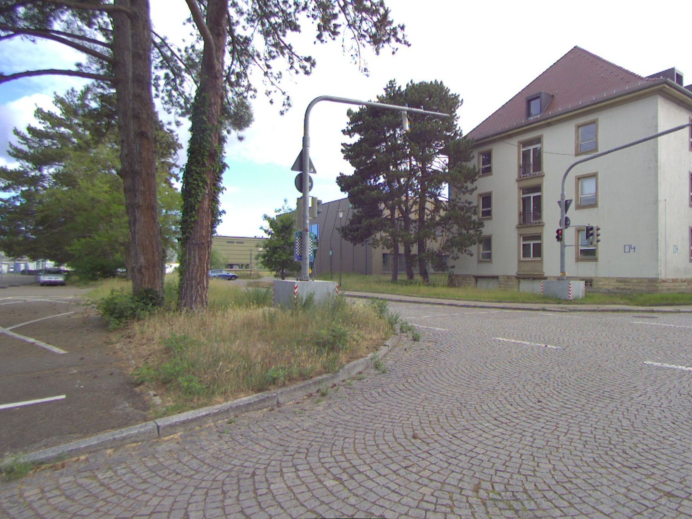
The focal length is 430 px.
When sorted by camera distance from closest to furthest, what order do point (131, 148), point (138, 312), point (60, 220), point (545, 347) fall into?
point (545, 347) → point (138, 312) → point (131, 148) → point (60, 220)

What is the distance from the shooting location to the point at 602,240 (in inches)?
1089

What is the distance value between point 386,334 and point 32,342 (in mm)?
6402

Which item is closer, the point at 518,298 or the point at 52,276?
the point at 518,298

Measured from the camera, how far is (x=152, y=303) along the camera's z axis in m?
8.89

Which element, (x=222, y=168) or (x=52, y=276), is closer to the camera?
(x=222, y=168)

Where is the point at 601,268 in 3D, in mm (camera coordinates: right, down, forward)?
(16699, 557, 27679)

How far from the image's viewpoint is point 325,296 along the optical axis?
1009 centimetres

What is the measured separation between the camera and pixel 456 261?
1501 inches

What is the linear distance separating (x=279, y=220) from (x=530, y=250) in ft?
73.2

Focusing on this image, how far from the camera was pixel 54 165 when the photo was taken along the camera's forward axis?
1529 inches

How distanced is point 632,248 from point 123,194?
28.0 meters

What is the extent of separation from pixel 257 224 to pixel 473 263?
2016cm

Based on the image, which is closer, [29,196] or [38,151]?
[29,196]

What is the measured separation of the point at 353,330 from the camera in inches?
335

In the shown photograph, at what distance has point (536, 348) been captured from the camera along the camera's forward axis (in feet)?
26.2

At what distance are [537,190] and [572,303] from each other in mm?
15789

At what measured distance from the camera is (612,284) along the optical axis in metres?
27.1

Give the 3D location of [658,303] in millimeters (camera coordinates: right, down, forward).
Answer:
(13960, 1891, 18891)

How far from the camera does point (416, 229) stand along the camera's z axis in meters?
31.7

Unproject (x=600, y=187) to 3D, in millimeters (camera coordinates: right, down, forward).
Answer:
(16680, -4544, 27807)

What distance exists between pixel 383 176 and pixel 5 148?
36694 millimetres

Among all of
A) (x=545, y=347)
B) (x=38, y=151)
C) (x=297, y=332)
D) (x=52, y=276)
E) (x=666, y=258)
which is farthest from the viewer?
(x=38, y=151)
